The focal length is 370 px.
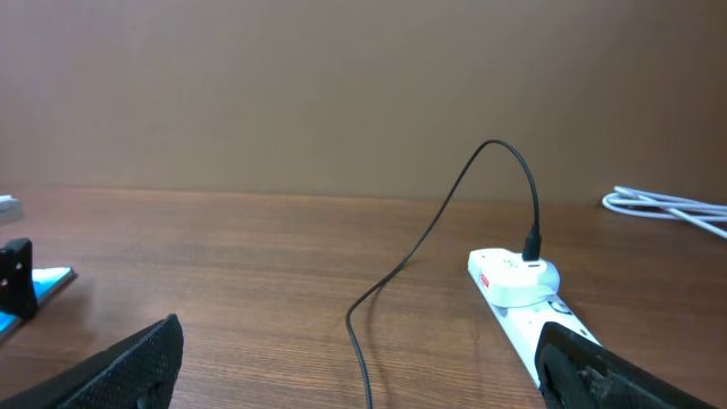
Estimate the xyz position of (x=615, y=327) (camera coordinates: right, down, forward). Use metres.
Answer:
(0.243, 0.119, 0.348)

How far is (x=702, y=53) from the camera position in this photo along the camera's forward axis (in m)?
0.496

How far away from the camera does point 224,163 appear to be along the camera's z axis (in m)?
0.658

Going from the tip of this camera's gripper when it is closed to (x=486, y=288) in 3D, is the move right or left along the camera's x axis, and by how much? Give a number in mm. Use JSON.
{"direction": "right", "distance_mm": 127}

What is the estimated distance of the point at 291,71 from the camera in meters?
0.574

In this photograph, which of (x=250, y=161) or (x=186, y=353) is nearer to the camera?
(x=186, y=353)

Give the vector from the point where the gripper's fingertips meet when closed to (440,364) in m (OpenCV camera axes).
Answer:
(0.069, 0.103, 0.219)

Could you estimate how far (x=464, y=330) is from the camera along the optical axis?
0.350m

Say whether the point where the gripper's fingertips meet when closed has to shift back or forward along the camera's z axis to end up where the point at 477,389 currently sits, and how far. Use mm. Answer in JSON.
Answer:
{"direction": "forward", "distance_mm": 197}

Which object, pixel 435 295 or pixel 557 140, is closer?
pixel 435 295

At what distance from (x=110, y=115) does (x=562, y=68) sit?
29.27 inches

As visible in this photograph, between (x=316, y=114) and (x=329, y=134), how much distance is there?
0.039 m

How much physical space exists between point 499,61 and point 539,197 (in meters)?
0.231

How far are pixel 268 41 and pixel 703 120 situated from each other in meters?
0.651

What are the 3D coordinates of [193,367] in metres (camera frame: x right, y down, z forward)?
(-0.144, 0.142, 0.316)

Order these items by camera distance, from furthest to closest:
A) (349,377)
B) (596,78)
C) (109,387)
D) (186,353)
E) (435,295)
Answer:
(596,78), (435,295), (186,353), (349,377), (109,387)

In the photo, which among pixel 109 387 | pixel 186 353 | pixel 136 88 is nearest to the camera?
pixel 109 387

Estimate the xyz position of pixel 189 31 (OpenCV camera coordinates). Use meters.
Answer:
(-0.266, -0.268, 0.568)

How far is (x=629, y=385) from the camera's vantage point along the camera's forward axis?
64 millimetres

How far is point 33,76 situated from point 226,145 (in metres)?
0.355

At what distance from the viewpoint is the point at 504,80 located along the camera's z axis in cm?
54.0

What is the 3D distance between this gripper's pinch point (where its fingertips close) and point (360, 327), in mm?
275

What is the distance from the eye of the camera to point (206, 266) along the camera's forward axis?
46.0 centimetres

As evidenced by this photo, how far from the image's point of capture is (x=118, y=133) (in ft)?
2.166

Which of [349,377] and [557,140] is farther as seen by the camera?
[557,140]

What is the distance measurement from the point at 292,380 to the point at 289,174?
0.405m

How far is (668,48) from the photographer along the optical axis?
1.633 ft
